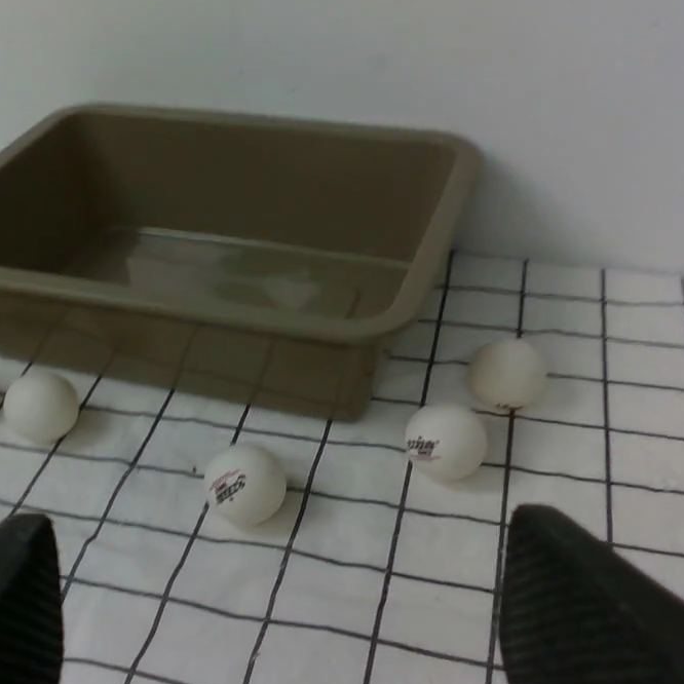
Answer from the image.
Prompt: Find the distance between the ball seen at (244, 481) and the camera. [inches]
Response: 17.0in

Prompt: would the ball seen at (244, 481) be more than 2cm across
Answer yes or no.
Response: yes

